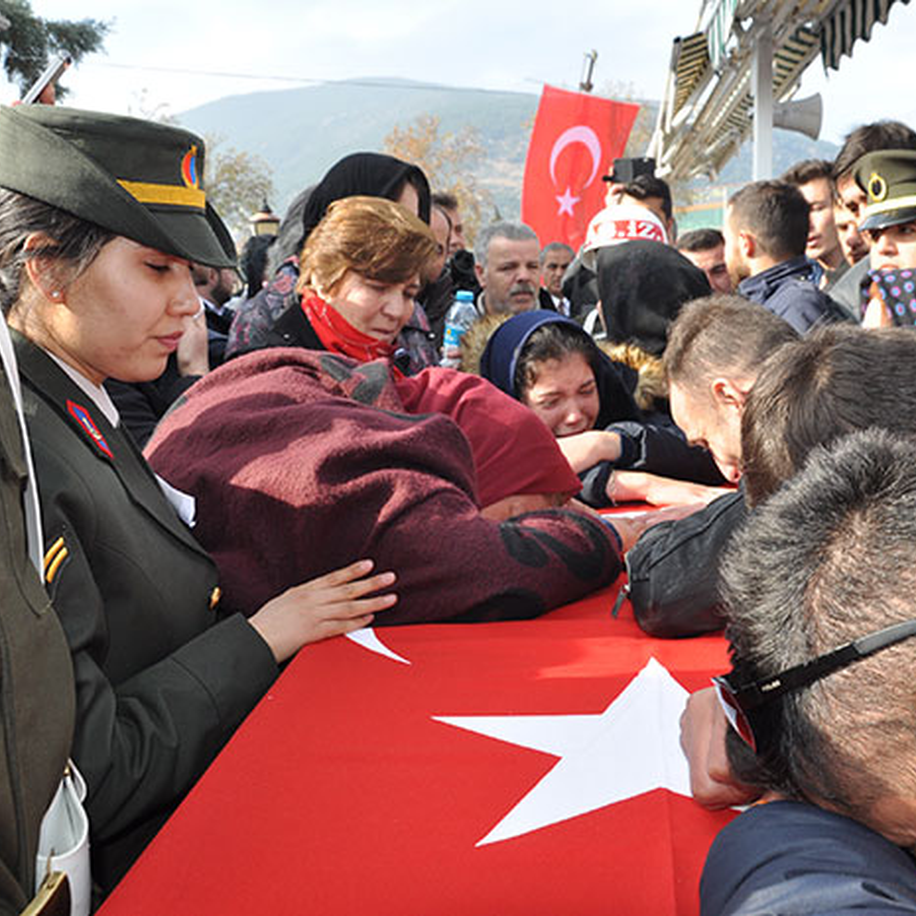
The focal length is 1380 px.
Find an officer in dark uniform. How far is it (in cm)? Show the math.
Position in the image: (97, 485)
Edges: (73, 113), (180, 798)
Size in the image = sqrt((180 - 73)**2 + (798 - 113)**2) = 693 px
True size ~ 75.0 cm
Depth = focal length * true size / size in the image = 1380 * 75.0 / 693 = 149.4 cm
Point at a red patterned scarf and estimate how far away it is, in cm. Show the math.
Position in the image: (341, 331)
Edges: (300, 302), (387, 357)
Size in the image = sqrt((387 - 300)**2 + (357 - 302)**2) = 103 px
True size ~ 16.7 cm
Depth = focal length * true size / size in the image = 1380 * 16.7 / 103 = 223.7 cm
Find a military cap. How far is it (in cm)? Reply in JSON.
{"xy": [113, 176], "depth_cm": 152.2}
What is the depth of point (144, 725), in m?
1.364
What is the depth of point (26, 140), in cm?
148.7
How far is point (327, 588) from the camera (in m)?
1.659
